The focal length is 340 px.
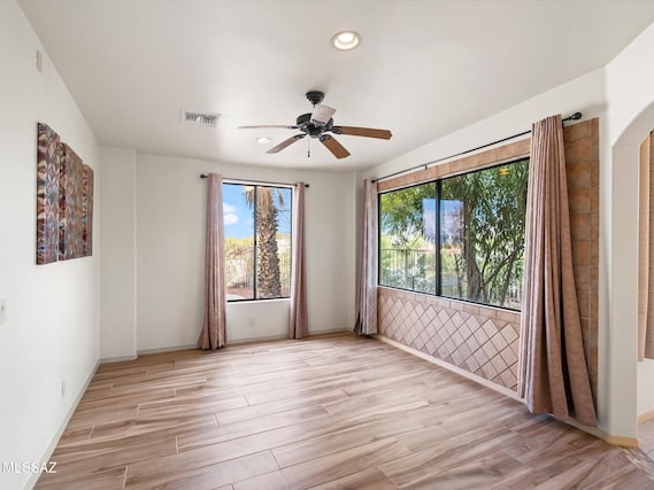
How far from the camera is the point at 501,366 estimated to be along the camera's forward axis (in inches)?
126

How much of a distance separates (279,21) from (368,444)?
9.07 ft

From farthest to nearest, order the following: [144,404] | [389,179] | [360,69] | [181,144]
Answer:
1. [389,179]
2. [181,144]
3. [144,404]
4. [360,69]

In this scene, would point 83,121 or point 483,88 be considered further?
point 83,121

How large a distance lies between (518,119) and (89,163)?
13.8ft

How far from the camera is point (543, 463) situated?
7.29 ft

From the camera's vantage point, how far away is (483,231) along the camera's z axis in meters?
3.55

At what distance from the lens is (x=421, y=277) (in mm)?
4422

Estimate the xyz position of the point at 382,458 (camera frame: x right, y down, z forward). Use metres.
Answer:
(0.37, 1.43, 2.27)

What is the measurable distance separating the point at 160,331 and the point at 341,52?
13.5 ft

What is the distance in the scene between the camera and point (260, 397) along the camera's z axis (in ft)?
10.4

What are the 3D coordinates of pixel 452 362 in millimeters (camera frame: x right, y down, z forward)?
(1395, 1308, 3798)

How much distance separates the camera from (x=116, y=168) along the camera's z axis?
4.14 meters

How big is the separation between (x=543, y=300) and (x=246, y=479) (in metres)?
2.46

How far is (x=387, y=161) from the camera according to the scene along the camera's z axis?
4.95 m

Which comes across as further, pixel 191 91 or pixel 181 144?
pixel 181 144

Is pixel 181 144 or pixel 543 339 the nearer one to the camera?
pixel 543 339

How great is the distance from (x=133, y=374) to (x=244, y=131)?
292 cm

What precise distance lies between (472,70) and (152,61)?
86.0 inches

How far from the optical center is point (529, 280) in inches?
110

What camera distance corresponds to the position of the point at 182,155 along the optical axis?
14.9 feet

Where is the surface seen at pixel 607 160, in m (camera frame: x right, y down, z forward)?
(1.99, -0.60, 2.42)

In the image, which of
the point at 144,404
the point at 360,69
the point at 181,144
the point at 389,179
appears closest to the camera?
the point at 360,69
